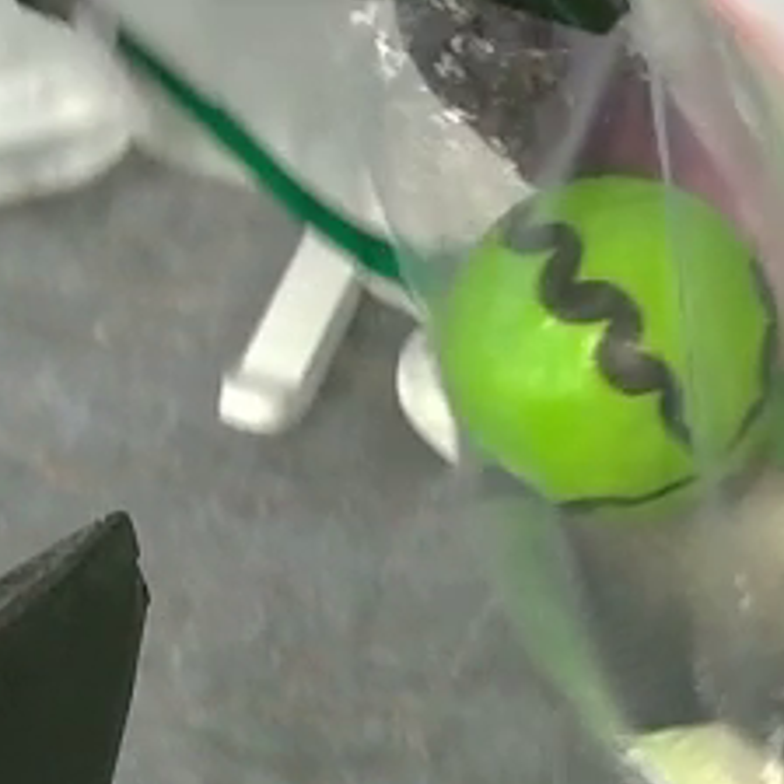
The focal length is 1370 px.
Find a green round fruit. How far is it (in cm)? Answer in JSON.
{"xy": [603, 327], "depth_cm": 29.7}
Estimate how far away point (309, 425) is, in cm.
58.2
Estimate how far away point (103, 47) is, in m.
0.39
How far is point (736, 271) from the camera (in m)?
0.30
